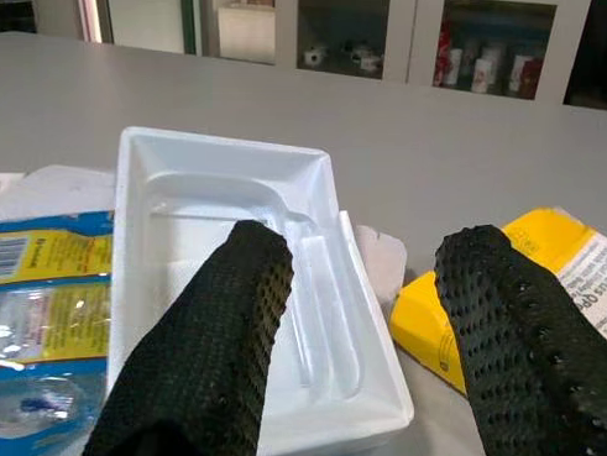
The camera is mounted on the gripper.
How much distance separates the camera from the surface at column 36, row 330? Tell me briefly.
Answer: It's 20.8 cm away.
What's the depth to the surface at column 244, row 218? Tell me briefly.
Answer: Somewhere near 25.1 cm.
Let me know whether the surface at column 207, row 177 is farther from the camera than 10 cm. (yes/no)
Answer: yes
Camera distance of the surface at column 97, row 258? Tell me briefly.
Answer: It's 23.2 cm away.
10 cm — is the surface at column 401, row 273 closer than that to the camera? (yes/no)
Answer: no
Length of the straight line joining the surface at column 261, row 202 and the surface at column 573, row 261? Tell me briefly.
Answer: About 15.9 cm, straight-line.
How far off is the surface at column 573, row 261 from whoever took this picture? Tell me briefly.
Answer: Its depth is about 24.5 cm.
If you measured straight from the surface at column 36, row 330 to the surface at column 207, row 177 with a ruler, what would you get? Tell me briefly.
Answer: That's roughly 9.5 cm.
